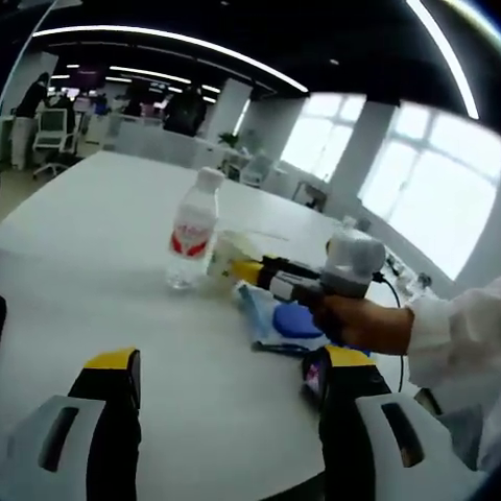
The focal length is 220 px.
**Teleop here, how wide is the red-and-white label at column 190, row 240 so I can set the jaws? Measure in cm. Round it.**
5 centimeters

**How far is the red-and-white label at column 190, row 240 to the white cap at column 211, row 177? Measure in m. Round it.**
0.08 meters

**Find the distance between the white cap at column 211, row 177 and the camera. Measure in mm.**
252 millimeters

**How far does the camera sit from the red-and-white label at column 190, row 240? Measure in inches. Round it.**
11 inches

